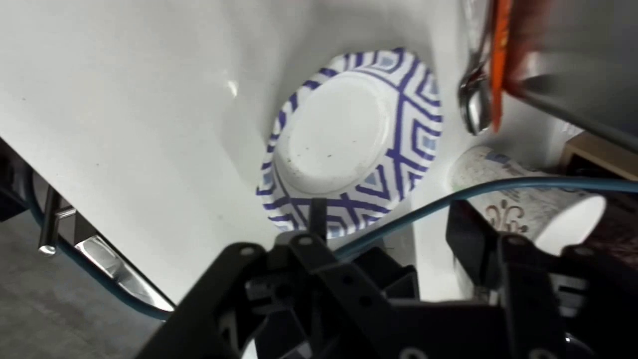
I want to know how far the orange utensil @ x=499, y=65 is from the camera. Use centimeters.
31.7 centimeters from the camera.
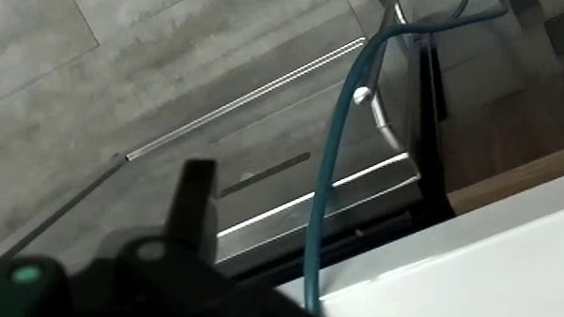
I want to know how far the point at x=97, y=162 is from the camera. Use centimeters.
136.1 centimeters from the camera.
